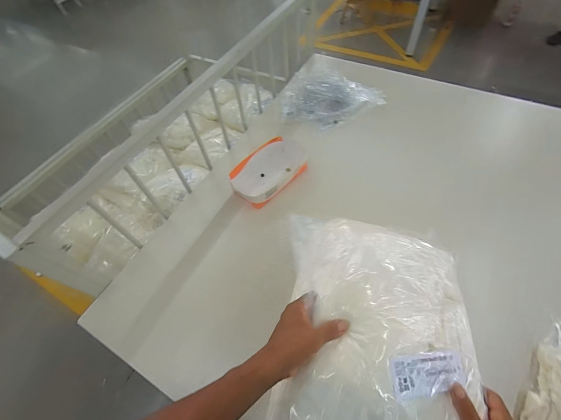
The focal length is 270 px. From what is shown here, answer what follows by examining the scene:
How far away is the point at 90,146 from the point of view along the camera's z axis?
3.946 ft

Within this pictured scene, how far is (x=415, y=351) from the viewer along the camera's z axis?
1.266 feet

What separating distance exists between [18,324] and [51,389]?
0.322 metres

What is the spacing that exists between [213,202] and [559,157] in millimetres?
1810

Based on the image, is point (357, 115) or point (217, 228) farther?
point (357, 115)

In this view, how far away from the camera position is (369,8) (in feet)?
7.485

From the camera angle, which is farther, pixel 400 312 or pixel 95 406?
pixel 95 406

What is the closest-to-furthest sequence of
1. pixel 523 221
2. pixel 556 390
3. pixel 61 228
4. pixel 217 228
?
pixel 556 390, pixel 217 228, pixel 61 228, pixel 523 221

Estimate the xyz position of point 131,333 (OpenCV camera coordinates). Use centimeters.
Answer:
(-31.0, 25.7, 56.7)

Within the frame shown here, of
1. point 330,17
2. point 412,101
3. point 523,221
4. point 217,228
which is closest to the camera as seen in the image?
point 217,228

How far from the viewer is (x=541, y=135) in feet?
4.796

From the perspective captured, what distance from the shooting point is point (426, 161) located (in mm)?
782

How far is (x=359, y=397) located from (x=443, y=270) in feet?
0.867

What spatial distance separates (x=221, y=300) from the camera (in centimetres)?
62.1

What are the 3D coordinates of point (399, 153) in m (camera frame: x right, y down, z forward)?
(0.348, -0.166, 0.798)

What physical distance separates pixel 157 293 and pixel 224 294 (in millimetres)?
150

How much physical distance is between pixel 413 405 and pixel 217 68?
0.774m

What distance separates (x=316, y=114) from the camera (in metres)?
0.879

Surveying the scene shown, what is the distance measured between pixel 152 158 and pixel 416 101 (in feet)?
3.448

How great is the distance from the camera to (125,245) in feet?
3.146

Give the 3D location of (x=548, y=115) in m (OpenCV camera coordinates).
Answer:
(1.386, -0.491, 1.407)

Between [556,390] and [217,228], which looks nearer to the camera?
[556,390]

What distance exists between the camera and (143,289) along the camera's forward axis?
623mm
